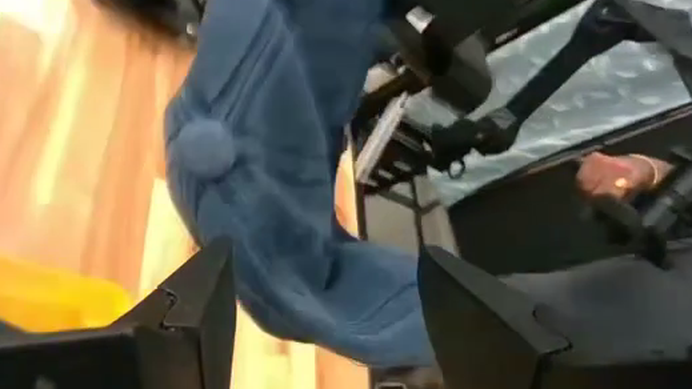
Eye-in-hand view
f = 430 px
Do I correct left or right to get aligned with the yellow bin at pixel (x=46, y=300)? left
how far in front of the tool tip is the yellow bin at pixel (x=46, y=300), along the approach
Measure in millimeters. 174
